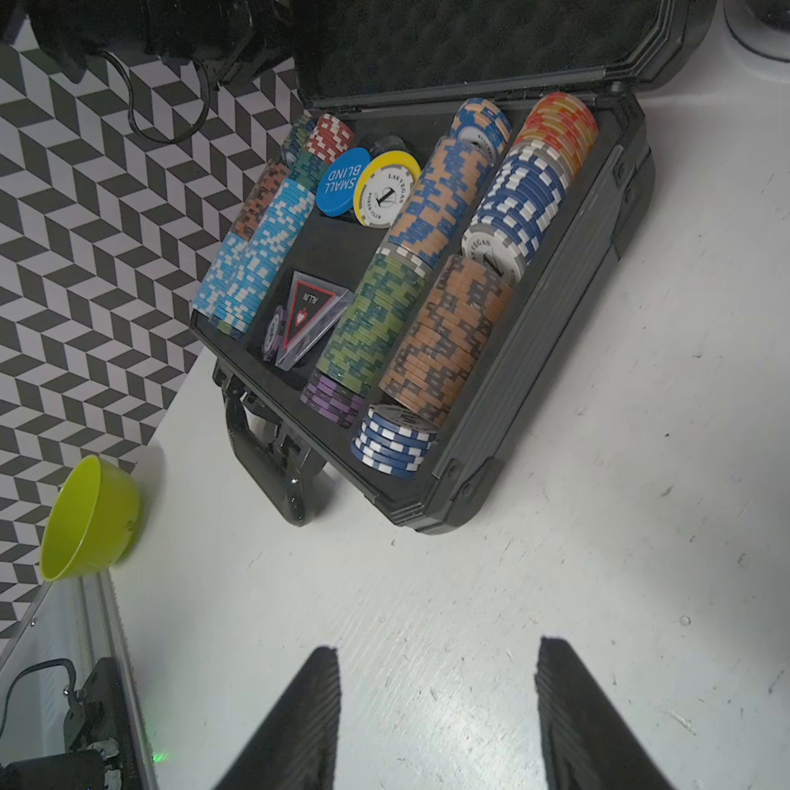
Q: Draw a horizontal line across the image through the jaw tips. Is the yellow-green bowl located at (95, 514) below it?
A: no
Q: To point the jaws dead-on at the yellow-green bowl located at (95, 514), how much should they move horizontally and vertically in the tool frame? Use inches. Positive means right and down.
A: [-11.0, 7.0]
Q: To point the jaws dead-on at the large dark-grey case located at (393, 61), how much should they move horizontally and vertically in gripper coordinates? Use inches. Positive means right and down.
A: [-0.2, -5.9]
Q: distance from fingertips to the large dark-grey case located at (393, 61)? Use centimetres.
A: 34.5
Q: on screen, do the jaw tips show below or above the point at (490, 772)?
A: above
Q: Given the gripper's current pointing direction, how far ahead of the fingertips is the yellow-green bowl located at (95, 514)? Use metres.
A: 0.260
